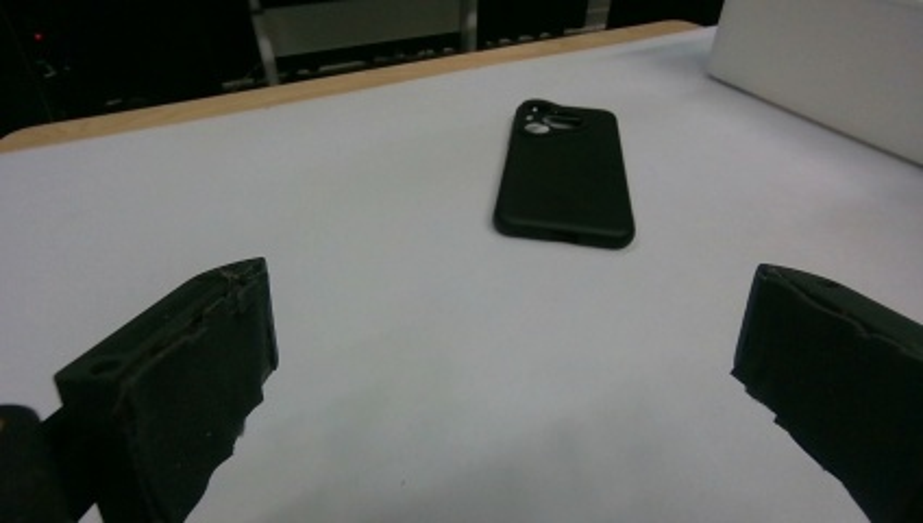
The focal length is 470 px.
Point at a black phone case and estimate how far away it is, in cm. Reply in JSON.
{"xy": [562, 199], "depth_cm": 27.2}
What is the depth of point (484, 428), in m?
0.18
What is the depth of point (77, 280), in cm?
22.9
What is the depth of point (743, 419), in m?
0.18
